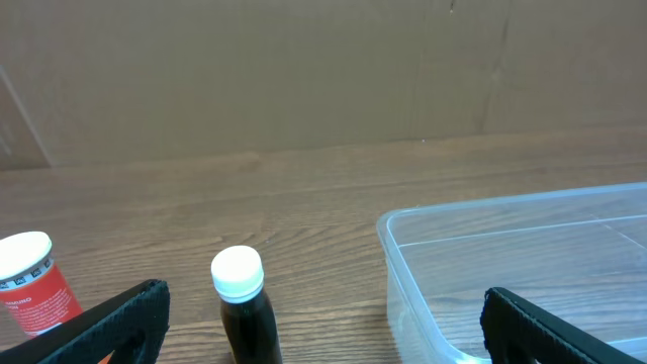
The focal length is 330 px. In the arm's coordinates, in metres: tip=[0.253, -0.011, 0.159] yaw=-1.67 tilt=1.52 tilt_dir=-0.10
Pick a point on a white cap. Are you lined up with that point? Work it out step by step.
White cap: at (23, 252)
Going straight down, the gripper lands: below the picture
Error right in the picture ≈ -0.160 m
Error up in the picture ≈ 0.065 m
Picture right, in the arm's axes = (cos(yaw), sin(yaw)) = (cos(-1.67), sin(-1.67)) = (-0.099, -0.995)
Picture up, in the arm's axes = (-sin(yaw), cos(yaw)) = (0.995, -0.099)
Move = error right × picture right + error up × picture up = -0.160 × (-0.099, -0.995) + 0.065 × (0.995, -0.099) = (0.081, 0.153) m
Goal = tip + move = (0.253, -0.011) + (0.081, 0.153) = (0.334, 0.142) m
Distance to move = √(0.081² + 0.153²) = 0.173 m
Lined up (within 0.02 m)? 0.173 ≥ 0.02, so no
